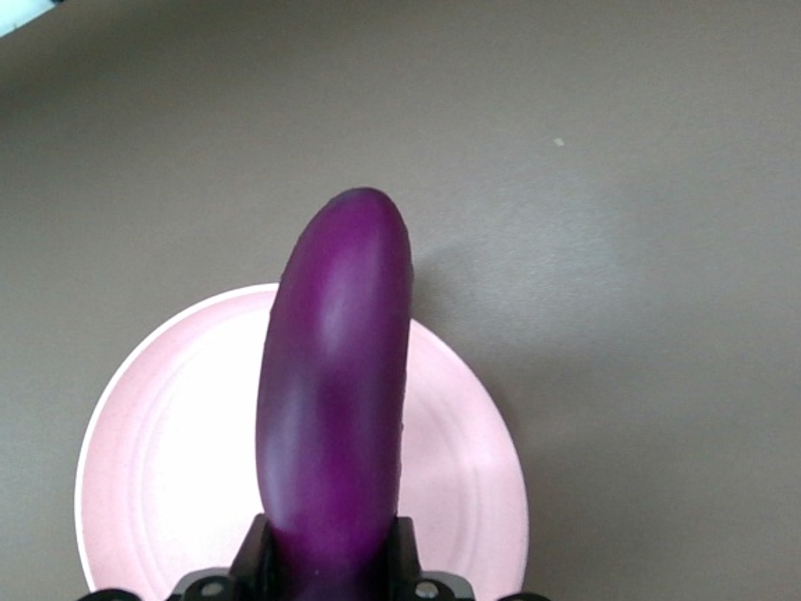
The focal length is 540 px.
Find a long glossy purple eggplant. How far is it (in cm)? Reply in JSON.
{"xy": [332, 378], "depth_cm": 12.3}
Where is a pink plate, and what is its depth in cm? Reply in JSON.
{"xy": [168, 496], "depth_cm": 25.3}
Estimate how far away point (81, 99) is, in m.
0.27
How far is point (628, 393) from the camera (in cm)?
23.3
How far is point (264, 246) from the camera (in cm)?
25.8
